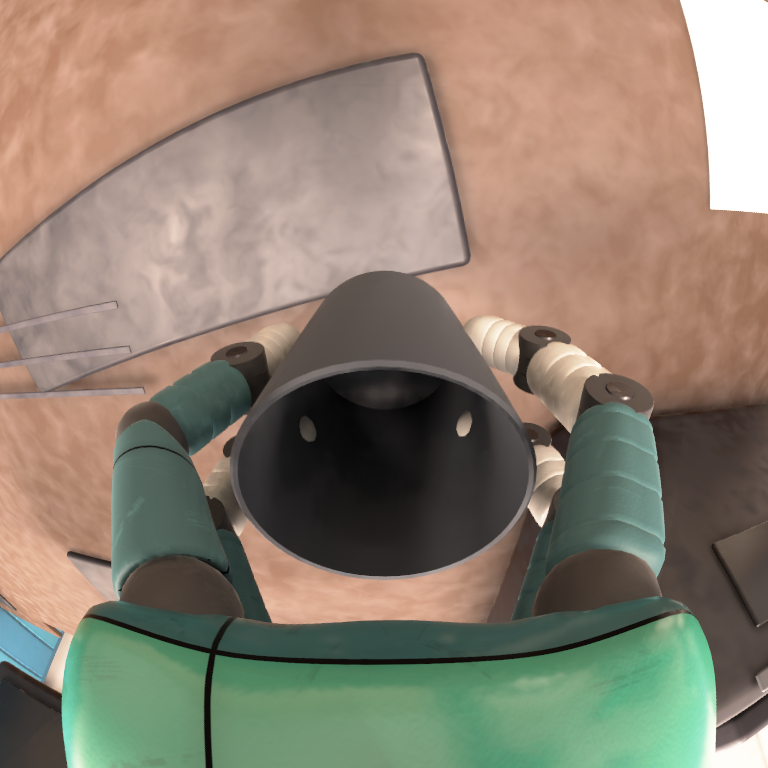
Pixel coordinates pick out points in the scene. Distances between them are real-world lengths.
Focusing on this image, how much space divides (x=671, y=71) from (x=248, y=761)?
436 mm

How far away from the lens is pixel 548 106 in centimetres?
22.1

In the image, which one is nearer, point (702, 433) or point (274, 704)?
point (274, 704)

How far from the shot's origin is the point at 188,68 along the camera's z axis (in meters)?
0.200

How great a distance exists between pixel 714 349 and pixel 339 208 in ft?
1.397

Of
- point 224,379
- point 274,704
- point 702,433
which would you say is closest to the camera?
point 274,704

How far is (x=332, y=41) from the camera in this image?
0.199 m

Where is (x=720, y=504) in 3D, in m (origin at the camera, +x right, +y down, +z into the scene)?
(0.290, 0.104, 0.227)

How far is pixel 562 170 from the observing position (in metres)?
0.247

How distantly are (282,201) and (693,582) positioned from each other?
1.307 feet

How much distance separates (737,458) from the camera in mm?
268

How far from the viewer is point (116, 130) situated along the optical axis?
218 millimetres

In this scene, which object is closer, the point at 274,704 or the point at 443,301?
the point at 274,704

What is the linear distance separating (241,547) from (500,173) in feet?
0.947

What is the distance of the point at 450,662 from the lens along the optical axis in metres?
0.027

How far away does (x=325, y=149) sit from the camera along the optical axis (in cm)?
22.9

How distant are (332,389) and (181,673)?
151 millimetres

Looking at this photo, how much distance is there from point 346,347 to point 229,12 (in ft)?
1.040

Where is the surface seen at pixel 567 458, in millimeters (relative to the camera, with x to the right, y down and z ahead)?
(36, 15, 69)

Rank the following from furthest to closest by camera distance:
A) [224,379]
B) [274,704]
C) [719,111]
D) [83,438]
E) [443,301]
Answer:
1. [83,438]
2. [719,111]
3. [443,301]
4. [224,379]
5. [274,704]

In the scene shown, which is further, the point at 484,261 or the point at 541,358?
the point at 484,261

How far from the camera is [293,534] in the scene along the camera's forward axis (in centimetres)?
10.7

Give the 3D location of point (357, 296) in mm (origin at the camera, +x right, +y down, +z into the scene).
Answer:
(-8, -27, 118)
